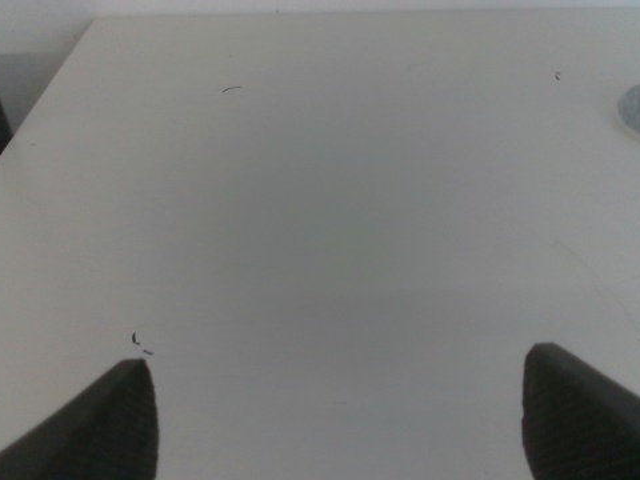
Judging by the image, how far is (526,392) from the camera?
0.379 ft

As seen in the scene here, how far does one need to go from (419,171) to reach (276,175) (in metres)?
0.089

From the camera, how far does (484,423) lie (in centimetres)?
23.9

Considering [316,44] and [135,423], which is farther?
[316,44]

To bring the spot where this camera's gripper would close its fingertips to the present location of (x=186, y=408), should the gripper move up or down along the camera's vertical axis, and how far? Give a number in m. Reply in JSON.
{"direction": "down", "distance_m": 0.040}

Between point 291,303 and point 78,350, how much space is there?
0.099 m

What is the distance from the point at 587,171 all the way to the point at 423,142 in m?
0.103

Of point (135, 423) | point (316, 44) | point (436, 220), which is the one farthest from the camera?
point (316, 44)

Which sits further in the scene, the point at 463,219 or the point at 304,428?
the point at 463,219

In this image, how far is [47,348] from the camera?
0.277 meters

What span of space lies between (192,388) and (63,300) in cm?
9.0

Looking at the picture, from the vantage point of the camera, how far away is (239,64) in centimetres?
50.5

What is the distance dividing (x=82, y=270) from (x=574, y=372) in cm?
27.3

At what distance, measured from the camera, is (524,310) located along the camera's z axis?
0.932ft

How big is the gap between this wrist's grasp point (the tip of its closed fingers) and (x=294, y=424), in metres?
0.132

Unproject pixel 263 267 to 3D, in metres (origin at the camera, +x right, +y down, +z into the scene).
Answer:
(-0.029, 0.014, 0.314)

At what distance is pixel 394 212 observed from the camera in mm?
345

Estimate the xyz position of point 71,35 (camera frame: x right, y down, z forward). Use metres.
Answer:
(-0.247, -0.204, 0.610)

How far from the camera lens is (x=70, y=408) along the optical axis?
9.5cm

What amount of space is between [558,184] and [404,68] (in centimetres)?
18.4

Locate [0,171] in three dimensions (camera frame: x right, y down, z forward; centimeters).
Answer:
(-20.4, -4.4, 39.2)

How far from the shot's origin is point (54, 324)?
0.945ft

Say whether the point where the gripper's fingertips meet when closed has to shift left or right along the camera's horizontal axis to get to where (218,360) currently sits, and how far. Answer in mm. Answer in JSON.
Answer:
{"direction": "left", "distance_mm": 51}

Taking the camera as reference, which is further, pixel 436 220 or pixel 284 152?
pixel 284 152

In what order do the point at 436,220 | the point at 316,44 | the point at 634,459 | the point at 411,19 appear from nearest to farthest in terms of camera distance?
the point at 634,459
the point at 436,220
the point at 316,44
the point at 411,19

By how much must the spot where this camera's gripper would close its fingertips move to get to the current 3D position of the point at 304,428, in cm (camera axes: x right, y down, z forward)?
(-1.2, 4.6, 12.1)

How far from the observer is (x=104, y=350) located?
10.82 inches
